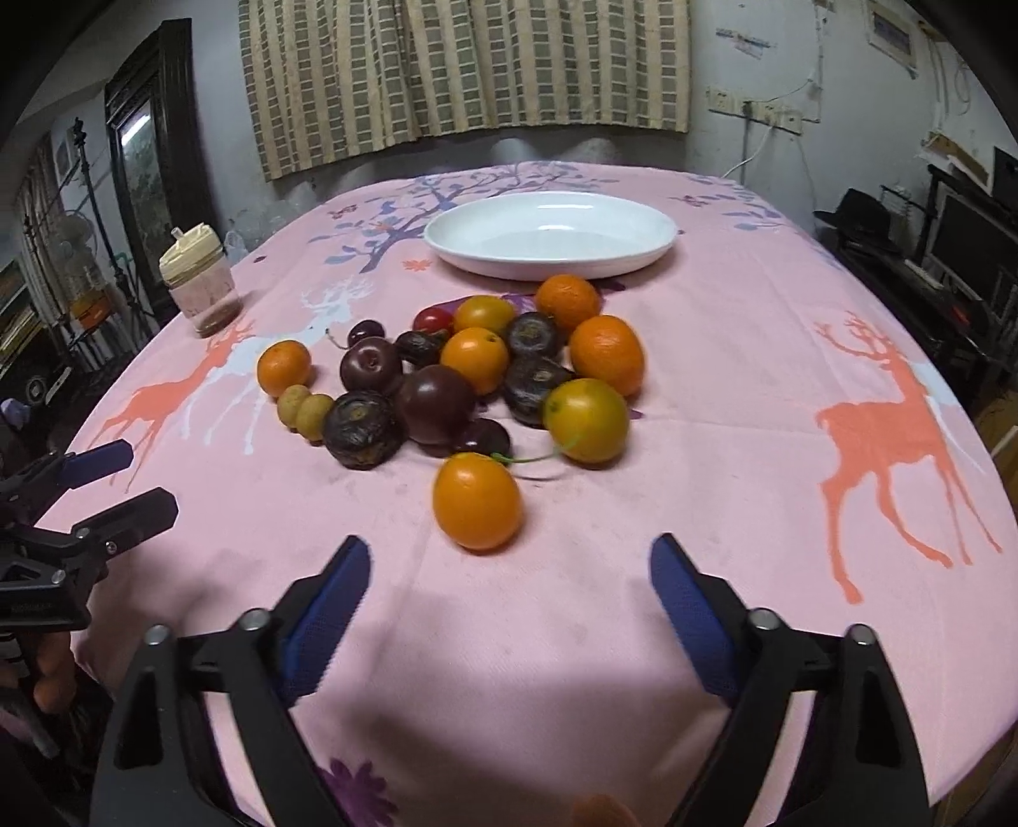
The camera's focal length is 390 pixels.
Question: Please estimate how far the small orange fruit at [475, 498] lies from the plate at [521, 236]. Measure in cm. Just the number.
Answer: 35

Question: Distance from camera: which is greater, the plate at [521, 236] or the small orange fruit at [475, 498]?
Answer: plate

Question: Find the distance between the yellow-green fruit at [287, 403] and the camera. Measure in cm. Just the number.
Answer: 21

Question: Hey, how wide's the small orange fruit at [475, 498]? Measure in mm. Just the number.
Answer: 38

